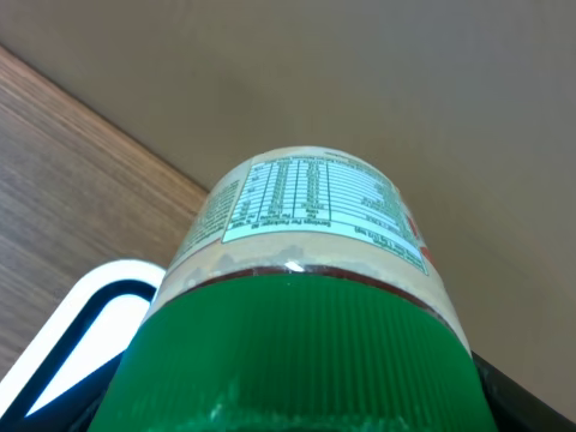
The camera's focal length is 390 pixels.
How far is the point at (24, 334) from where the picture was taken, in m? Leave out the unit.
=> 0.204
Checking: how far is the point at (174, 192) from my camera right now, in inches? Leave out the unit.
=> 10.7
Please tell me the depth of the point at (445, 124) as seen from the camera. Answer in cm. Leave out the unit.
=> 16.1
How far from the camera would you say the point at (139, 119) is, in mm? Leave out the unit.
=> 255
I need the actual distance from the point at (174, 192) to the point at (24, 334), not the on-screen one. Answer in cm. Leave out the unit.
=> 11.8
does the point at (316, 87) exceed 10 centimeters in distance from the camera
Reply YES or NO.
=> YES.
